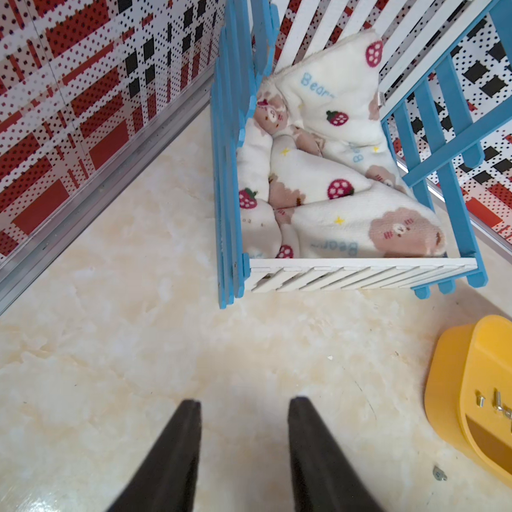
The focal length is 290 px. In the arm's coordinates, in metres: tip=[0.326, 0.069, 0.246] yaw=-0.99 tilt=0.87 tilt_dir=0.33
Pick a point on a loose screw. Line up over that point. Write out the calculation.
Loose screw: pixel (440, 475)
Where the gripper would land: (182, 383)
Gap right in the image: about 0.317 m
Gap up in the image: about -0.102 m
Image right, in the arm's axes = (cos(yaw), sin(yaw)) = (cos(-0.99), sin(-0.99)) = (0.549, -0.836)
Image up, in the arm's axes = (-sin(yaw), cos(yaw)) = (0.836, 0.549)
Move = gap right * image right + gap up * image up = 0.317 * (0.549, -0.836) + (-0.102) * (0.836, 0.549) = (0.089, -0.321) m
New position = tip + move = (0.326, 0.069) + (0.089, -0.321) = (0.415, -0.252) m
Length of the move = sqrt(0.089^2 + (-0.321)^2) = 0.333 m
Lined up already (within 0.02 m)? 0.333 >= 0.02, so no
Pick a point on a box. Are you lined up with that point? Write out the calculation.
Box: pixel (448, 376)
Where the gripper would land: (182, 383)
Gap right in the image: about 0.310 m
Gap up in the image: about 0.004 m
Image right, in the arm's axes = (cos(yaw), sin(yaw)) = (cos(-0.99), sin(-0.99)) = (0.549, -0.836)
Image up, in the arm's axes = (-sin(yaw), cos(yaw)) = (0.836, 0.549)
Move = gap right * image right + gap up * image up = 0.310 * (0.549, -0.836) + 0.004 * (0.836, 0.549) = (0.174, -0.257) m
New position = tip + move = (0.326, 0.069) + (0.174, -0.257) = (0.500, -0.188) m
Length of the move = sqrt(0.174^2 + (-0.257)^2) = 0.310 m
Lined up (within 0.02 m)? 0.310 >= 0.02, so no
